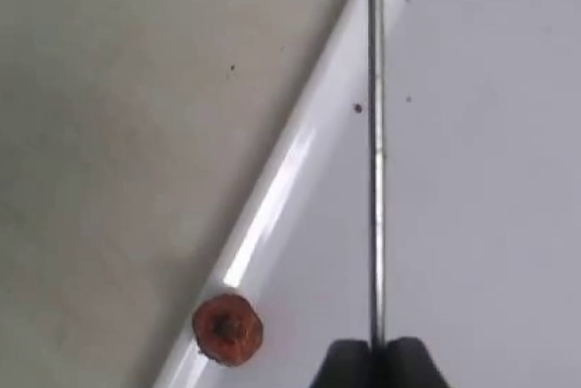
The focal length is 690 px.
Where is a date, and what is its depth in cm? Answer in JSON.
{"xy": [230, 331], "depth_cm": 25.1}
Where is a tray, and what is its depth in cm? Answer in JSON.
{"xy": [555, 308], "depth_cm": 22.8}
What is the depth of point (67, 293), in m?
0.301
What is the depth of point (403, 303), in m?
0.247
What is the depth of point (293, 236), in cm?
26.9
